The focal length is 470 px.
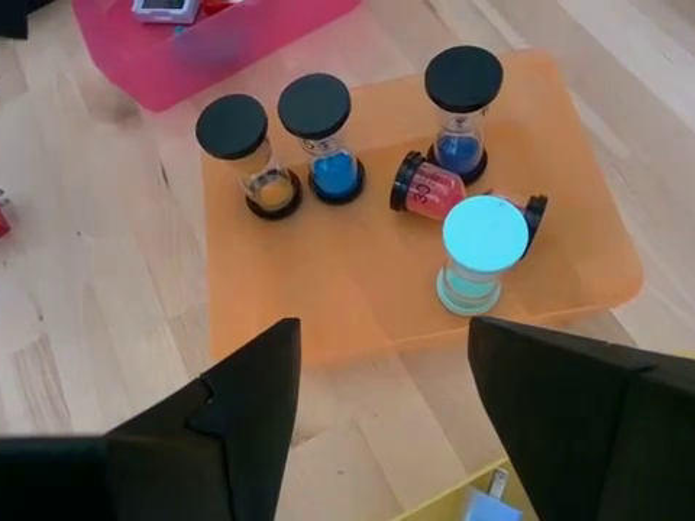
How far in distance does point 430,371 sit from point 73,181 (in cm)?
35.5

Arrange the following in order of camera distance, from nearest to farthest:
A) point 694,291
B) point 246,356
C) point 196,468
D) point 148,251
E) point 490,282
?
1. point 196,468
2. point 246,356
3. point 490,282
4. point 694,291
5. point 148,251

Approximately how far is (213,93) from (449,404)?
1.116 ft

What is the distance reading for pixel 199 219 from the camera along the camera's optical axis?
15.42 inches

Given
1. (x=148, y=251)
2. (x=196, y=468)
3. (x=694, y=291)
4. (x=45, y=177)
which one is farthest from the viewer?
(x=45, y=177)

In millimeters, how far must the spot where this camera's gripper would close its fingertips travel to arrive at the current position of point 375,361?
229

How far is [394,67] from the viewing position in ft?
1.37

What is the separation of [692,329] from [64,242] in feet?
1.60

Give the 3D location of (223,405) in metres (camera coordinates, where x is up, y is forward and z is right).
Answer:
(-0.020, 0.064, -0.017)

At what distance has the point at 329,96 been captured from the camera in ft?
0.96

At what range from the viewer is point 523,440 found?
0.08 meters

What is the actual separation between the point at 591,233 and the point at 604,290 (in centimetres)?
4.2

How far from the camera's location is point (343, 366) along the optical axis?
1.093 ft

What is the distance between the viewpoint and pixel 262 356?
0.08m

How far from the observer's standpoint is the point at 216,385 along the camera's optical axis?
71 millimetres

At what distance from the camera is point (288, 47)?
0.44 m

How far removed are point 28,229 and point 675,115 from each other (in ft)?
1.80

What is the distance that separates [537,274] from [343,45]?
27.1 centimetres

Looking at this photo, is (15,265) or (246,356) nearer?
(246,356)

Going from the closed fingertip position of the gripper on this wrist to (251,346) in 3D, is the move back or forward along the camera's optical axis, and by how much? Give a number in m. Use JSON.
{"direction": "back", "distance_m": 0.023}

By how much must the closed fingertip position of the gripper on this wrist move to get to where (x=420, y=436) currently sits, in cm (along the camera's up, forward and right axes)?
(-9.8, 20.1, 3.8)

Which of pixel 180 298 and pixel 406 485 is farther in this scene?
pixel 180 298

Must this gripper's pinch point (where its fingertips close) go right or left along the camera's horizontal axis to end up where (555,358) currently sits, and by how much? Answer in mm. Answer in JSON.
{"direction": "right", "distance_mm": 23}

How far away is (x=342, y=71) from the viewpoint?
0.42 metres

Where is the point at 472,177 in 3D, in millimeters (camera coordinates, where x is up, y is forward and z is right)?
(64, 359, 96)

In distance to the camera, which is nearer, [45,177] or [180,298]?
[180,298]

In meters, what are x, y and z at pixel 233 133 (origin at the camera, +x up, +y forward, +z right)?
(0.079, 0.293, -0.071)
